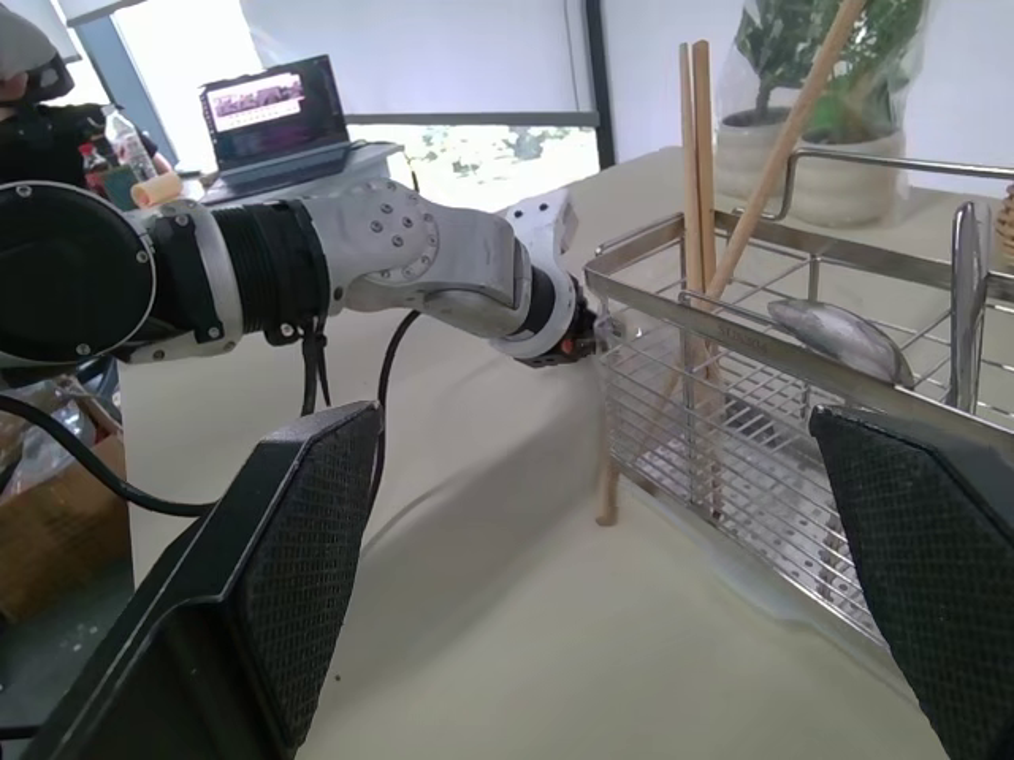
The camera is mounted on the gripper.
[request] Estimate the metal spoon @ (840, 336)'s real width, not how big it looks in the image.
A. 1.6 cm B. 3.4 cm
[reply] A
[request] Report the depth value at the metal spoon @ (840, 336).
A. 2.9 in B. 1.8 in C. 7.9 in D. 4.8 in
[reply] C
